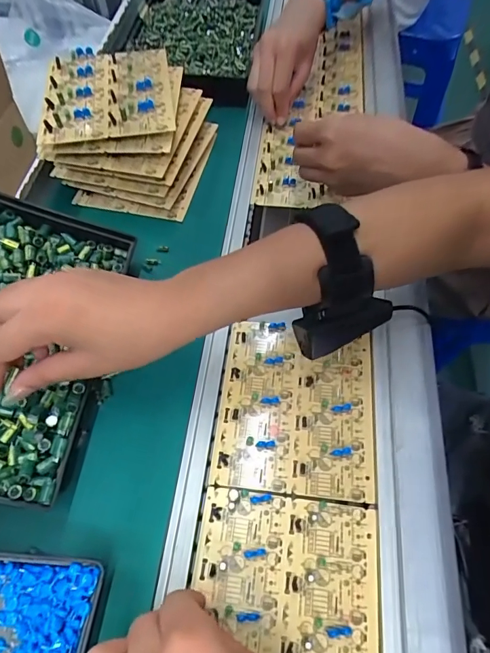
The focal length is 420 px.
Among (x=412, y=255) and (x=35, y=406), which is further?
(x=35, y=406)

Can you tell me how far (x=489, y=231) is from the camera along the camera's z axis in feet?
0.852

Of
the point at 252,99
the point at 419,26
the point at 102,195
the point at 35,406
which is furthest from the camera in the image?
the point at 419,26

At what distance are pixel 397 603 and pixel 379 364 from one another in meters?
0.161

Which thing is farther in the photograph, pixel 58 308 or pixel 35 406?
pixel 35 406

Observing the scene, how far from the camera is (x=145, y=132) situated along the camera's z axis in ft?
1.227

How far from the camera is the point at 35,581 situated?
0.250 meters

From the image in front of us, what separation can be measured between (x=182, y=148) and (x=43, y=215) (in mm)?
150

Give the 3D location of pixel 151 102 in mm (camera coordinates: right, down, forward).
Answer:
(-85, -203, 381)

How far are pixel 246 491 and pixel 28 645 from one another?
0.499 feet

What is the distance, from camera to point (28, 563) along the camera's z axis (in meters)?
0.250

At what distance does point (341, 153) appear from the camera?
36.1 cm

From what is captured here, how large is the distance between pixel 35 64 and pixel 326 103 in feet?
1.669

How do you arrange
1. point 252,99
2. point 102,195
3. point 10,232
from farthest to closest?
point 252,99
point 102,195
point 10,232

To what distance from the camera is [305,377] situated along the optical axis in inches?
13.61

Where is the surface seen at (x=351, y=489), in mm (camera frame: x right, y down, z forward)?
(76, 117, 301)

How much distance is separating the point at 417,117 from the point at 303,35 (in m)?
0.890

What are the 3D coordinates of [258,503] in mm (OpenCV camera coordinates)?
(10, 125, 298)

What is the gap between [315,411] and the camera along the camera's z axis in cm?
33.1

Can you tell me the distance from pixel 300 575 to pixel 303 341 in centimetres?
15.7

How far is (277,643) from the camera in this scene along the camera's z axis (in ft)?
0.845

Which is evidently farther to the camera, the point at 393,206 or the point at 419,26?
the point at 419,26

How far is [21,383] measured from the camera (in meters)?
0.258
